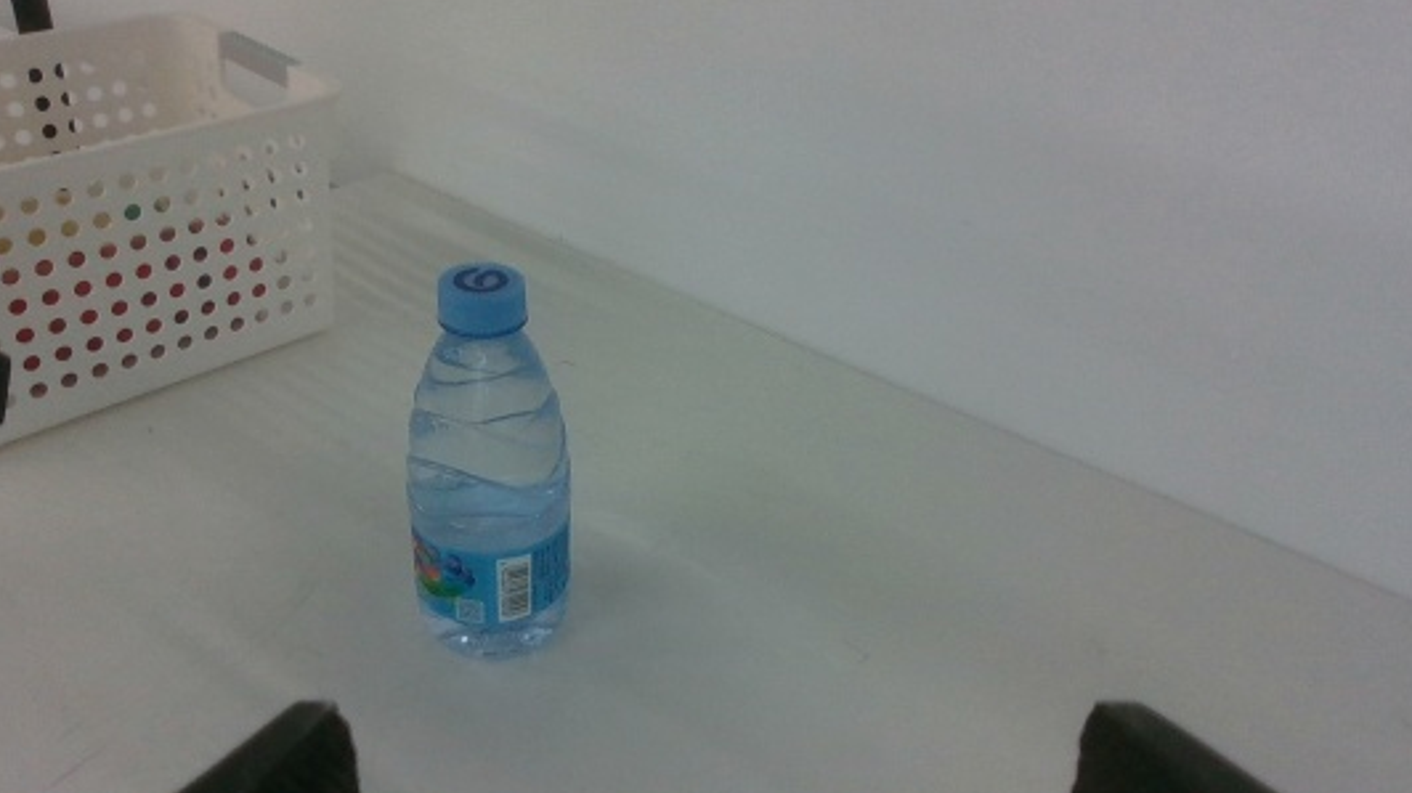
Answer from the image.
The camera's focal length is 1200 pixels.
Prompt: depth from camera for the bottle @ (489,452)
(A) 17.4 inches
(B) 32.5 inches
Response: A

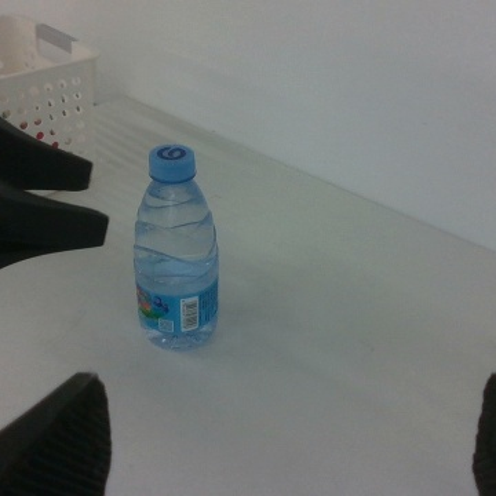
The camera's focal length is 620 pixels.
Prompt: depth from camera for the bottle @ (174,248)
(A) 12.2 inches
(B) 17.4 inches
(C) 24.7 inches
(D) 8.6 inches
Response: B

